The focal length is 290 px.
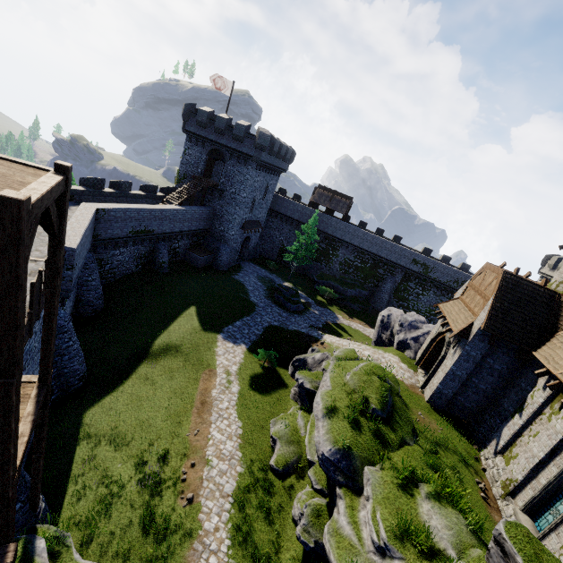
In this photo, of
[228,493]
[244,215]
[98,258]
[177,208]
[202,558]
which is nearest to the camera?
[202,558]

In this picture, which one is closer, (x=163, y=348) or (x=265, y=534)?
(x=265, y=534)

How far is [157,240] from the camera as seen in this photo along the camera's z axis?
2941cm

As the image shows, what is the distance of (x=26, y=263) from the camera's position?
13.6 feet

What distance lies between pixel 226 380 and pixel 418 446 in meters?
11.8

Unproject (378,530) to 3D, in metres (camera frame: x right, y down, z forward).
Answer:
(3.26, 8.40, 9.65)

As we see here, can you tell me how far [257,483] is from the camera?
13.9m

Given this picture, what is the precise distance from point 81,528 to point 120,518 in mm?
1336

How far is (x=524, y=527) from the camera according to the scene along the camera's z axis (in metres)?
8.06

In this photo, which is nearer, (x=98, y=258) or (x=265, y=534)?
(x=265, y=534)

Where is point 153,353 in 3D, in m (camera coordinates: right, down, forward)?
(-9.49, 5.30, 21.15)

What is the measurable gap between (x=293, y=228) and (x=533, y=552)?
4396 centimetres

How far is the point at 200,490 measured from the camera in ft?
42.0

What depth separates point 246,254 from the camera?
4365cm

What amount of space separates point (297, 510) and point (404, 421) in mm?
6681

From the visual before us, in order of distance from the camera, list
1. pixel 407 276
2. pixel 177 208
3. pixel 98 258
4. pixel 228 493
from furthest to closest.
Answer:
pixel 407 276 → pixel 177 208 → pixel 98 258 → pixel 228 493

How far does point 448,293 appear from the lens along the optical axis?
4268cm

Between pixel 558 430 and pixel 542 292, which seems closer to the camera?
pixel 558 430

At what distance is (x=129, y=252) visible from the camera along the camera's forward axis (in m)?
26.8

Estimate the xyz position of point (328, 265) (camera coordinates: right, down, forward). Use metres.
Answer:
(7.87, -2.68, 47.65)

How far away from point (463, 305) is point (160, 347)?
2187 cm

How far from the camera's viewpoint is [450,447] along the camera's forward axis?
15137 millimetres

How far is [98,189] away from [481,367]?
32.1 metres
